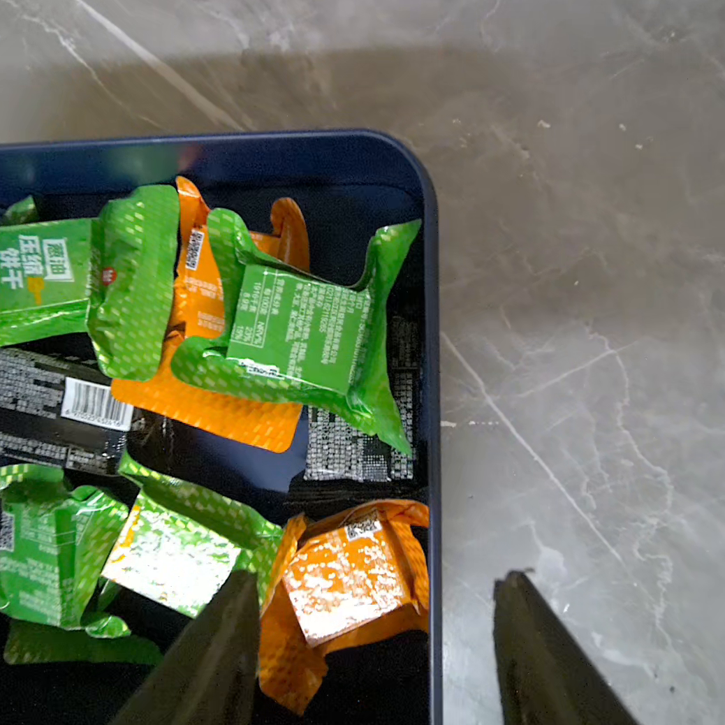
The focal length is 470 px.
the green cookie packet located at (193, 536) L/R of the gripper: left
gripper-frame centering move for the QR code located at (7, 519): left: 5.5 inches, down: 2.2 inches
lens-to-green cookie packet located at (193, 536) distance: 6.8 inches
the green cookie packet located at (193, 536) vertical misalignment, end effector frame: down: 2.1 inches
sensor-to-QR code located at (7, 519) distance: 7.2 inches
